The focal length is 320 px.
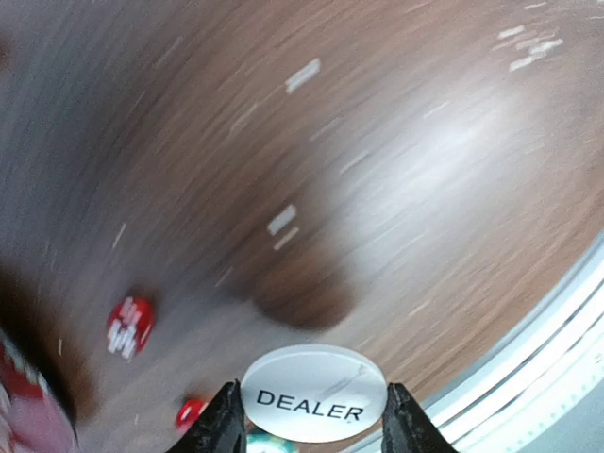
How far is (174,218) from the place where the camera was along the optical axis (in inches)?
4.34

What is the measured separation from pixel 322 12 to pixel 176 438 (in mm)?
226

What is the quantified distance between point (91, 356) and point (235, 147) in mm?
132

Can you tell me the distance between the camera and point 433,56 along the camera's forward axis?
95 mm

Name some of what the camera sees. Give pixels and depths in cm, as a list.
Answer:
- white round button marked DEALER [313, 392]: 8.8 cm

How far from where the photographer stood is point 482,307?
0.132 m

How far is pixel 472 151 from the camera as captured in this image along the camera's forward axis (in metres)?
0.107

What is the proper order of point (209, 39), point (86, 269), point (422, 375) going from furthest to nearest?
point (422, 375)
point (86, 269)
point (209, 39)

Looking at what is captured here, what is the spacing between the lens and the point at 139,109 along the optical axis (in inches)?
3.78

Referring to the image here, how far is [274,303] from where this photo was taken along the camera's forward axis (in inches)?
4.88

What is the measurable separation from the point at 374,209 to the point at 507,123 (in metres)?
0.066

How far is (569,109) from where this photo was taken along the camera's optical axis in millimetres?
101

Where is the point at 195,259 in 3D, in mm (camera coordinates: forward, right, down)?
(116, -44, 9)

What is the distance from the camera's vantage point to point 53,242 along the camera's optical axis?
0.361ft

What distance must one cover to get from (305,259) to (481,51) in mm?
106

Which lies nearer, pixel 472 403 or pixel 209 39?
pixel 209 39

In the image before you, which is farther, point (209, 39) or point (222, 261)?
point (222, 261)

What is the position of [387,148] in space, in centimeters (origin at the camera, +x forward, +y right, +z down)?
(10.6, 2.7, -3.0)
